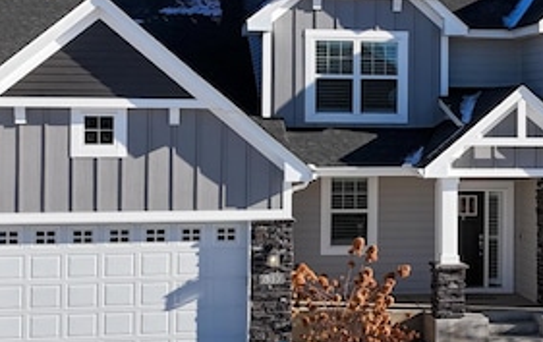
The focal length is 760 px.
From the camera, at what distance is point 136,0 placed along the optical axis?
16214 millimetres

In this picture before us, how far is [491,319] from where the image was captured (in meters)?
13.3

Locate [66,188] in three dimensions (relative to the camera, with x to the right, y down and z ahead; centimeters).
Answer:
(-295, 25, 1088)

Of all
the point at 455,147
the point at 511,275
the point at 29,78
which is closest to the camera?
the point at 29,78

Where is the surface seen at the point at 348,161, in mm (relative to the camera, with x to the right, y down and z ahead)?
(1299, -180, 13021)

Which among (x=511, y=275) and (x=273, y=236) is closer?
(x=273, y=236)

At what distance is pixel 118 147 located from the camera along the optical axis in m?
10.9

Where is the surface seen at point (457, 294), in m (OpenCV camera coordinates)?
(2.98, 1.97, 12.72)

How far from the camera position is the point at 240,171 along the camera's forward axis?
11.4 meters

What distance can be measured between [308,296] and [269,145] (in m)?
2.93

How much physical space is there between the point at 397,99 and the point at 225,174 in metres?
4.25

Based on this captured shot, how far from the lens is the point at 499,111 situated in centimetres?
1234

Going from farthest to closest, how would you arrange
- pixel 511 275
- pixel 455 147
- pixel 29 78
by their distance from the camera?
pixel 511 275 → pixel 455 147 → pixel 29 78

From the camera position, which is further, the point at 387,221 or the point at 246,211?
the point at 387,221

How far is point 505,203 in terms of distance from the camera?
1494 cm

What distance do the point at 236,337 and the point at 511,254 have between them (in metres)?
6.18

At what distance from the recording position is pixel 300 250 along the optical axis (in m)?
14.0

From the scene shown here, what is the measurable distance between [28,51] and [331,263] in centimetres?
673

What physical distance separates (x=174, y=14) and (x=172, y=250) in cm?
651

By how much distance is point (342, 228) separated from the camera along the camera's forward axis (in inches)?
558

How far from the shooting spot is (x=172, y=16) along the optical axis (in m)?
16.0

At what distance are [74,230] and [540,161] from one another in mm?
7460
